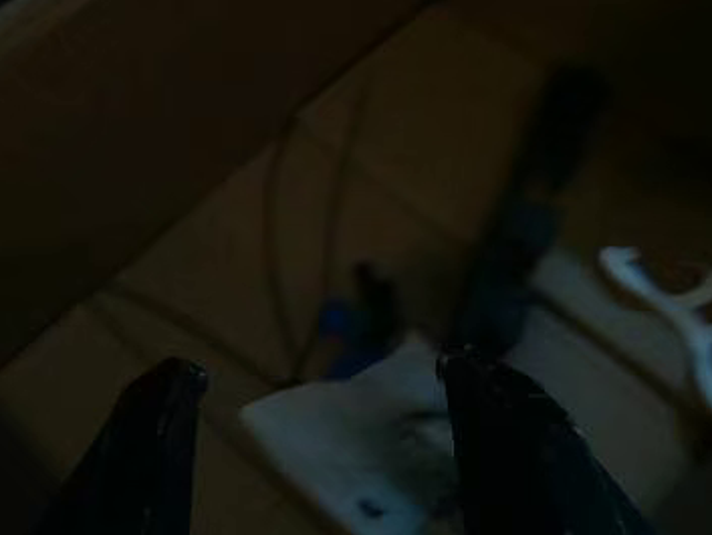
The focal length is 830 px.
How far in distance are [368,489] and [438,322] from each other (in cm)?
9.1

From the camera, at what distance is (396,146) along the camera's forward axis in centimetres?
44.0

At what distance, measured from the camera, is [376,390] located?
348 mm

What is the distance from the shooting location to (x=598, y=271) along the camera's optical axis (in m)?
0.416

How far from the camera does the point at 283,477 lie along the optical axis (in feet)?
1.137

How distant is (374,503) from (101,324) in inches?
5.84

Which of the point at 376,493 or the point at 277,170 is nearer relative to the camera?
the point at 376,493

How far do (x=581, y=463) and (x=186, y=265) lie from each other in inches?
13.05

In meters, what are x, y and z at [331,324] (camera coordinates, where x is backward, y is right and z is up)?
(-0.386, -0.012, -0.026)

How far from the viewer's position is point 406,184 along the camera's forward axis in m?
0.430

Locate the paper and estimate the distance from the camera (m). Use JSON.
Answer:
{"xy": [368, 451], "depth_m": 0.345}

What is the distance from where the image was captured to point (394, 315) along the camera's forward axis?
39.4 cm

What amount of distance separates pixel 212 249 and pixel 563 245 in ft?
0.568

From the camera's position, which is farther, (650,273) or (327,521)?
(650,273)

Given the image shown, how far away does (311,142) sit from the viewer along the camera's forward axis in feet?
1.432

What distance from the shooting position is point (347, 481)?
13.41 inches

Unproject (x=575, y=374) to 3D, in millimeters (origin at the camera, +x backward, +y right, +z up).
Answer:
(-393, 100, -49)
